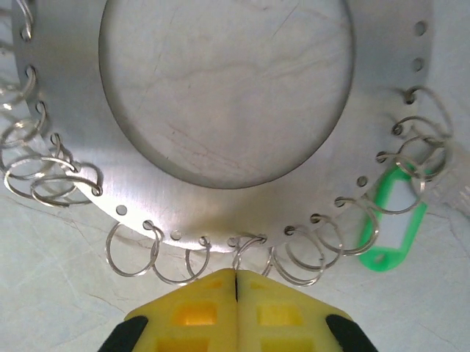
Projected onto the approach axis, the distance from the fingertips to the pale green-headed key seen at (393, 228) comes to 3.2 cm.
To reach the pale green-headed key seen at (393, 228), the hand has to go right.
